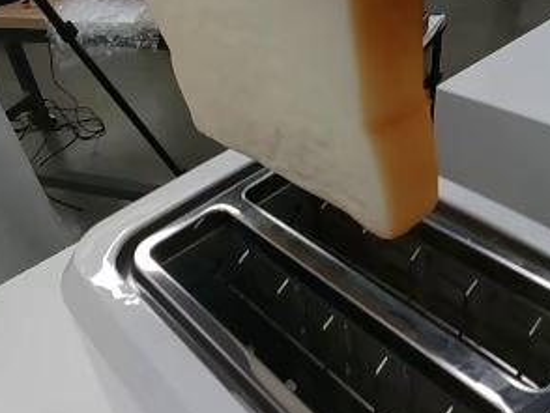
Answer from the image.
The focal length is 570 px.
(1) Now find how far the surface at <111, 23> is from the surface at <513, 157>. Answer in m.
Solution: Approx. 0.91 m.
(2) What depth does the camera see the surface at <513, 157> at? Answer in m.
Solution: Approx. 1.28 m.
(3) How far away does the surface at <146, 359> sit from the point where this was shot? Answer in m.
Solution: Approx. 0.18 m.
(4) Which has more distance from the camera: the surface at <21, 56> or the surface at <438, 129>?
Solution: The surface at <21, 56>.
